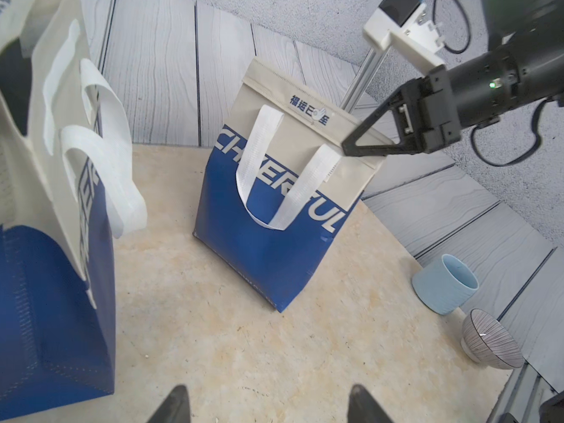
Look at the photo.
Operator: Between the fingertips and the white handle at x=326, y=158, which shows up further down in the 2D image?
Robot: In the 2D image, the fingertips appear further down.
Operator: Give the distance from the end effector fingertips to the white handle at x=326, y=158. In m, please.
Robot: The distance from the fingertips to the white handle at x=326, y=158 is 0.262 meters.
